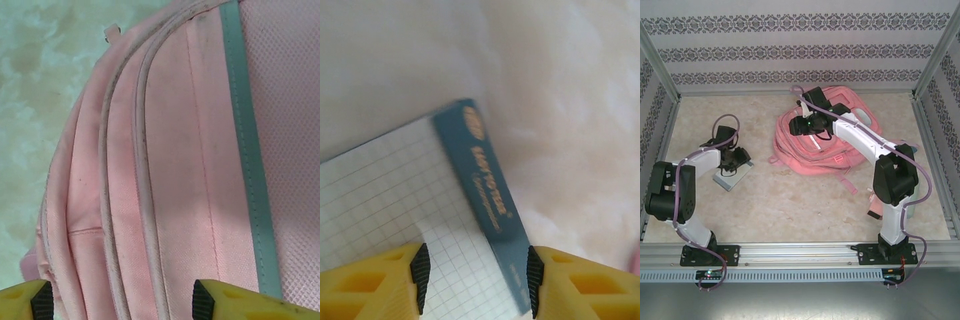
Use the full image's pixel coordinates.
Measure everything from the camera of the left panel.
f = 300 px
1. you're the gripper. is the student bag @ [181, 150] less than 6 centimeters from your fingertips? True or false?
false
